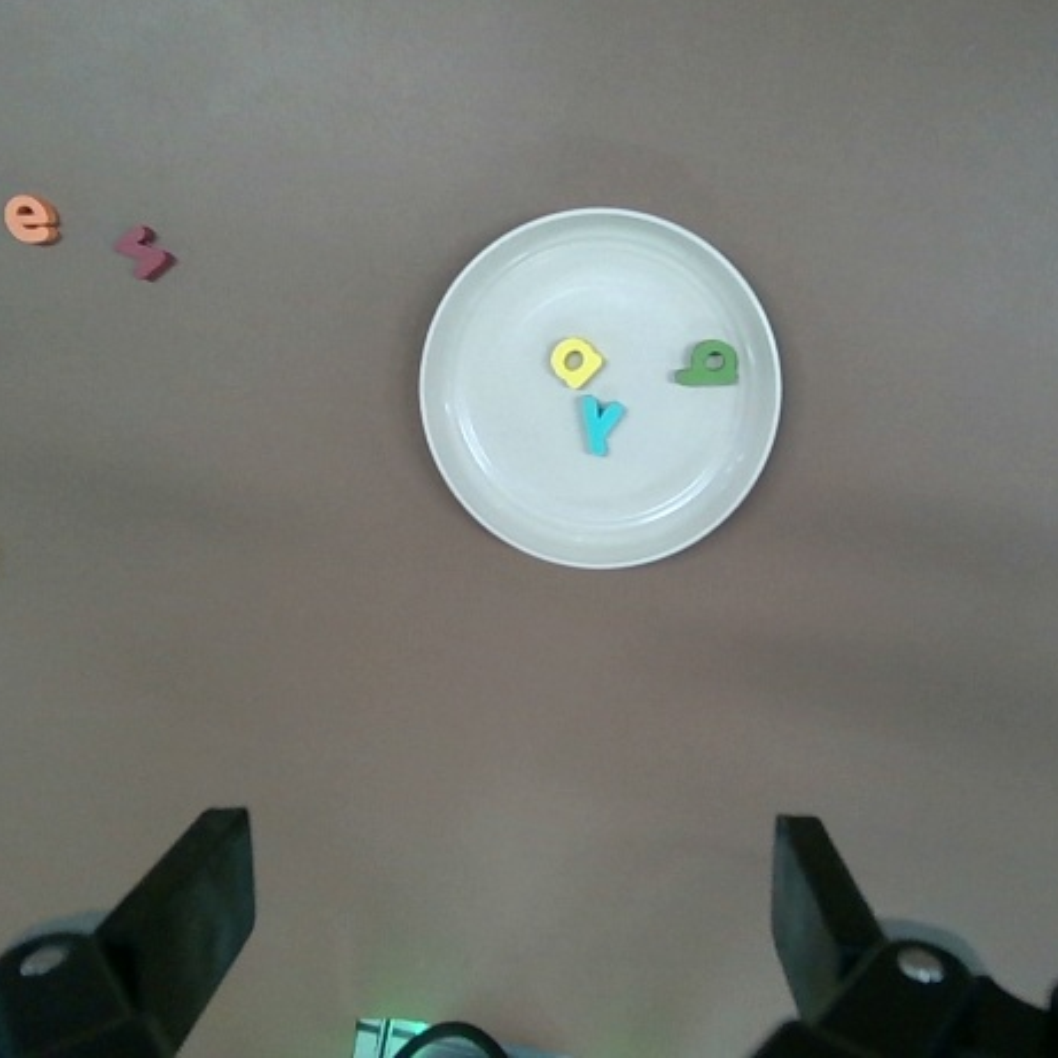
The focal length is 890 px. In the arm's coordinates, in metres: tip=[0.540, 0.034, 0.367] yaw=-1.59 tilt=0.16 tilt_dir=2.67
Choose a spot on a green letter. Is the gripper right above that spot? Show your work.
Green letter: at (710, 363)
Going straight down, the gripper lands at: (597, 453)
Gap right in the image: about 0.063 m
Gap up in the image: about 0.051 m
Image right, in the arm's axes = (cos(yaw), sin(yaw)) = (cos(-1.59), sin(-1.59)) = (-0.019, -1.000)
Image up, in the arm's axes = (-sin(yaw), cos(yaw)) = (1.000, -0.019)
Move = gap right * image right + gap up * image up = 0.063 * (-0.019, -1.000) + 0.051 * (1.000, -0.019) = (0.050, -0.064) m
Goal = tip + move = (0.540, 0.034) + (0.050, -0.064) = (0.590, -0.030) m
Length of the move = sqrt(0.050^2 + (-0.064)^2) = 0.081 m
Lined up (within 0.02 m)? 0.081 >= 0.02, so no
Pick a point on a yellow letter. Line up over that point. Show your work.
Yellow letter: at (572, 363)
Going straight down, the gripper lands at: (597, 453)
Gap right in the image: about -0.014 m
Gap up in the image: about 0.051 m
Image right, in the arm's axes = (cos(yaw), sin(yaw)) = (cos(-1.59), sin(-1.59)) = (-0.019, -1.000)
Image up, in the arm's axes = (-sin(yaw), cos(yaw)) = (1.000, -0.019)
Move = gap right * image right + gap up * image up = -0.014 * (-0.019, -1.000) + 0.051 * (1.000, -0.019) = (0.051, 0.013) m
Goal = tip + move = (0.540, 0.034) + (0.051, 0.013) = (0.591, 0.047) m
Length of the move = sqrt(0.051^2 + 0.013^2) = 0.053 m
Lined up before moving (within 0.02 m)? 0.053 >= 0.02, so no
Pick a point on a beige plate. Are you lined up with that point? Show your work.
Beige plate: at (471, 453)
Going straight down, the gripper lands at: (597, 453)
Gap right in the image: about -0.073 m
Gap up in the image: about 0.001 m
Image right, in the arm's axes = (cos(yaw), sin(yaw)) = (cos(-1.59), sin(-1.59)) = (-0.019, -1.000)
Image up, in the arm's axes = (-sin(yaw), cos(yaw)) = (1.000, -0.019)
Move = gap right * image right + gap up * image up = -0.073 * (-0.019, -1.000) + 0.001 * (1.000, -0.019) = (0.002, 0.073) m
Goal = tip + move = (0.540, 0.034) + (0.002, 0.073) = (0.542, 0.107) m
Length of the move = sqrt(0.002^2 + 0.073^2) = 0.073 m
Lined up (within 0.02 m)? 0.073 >= 0.02, so no
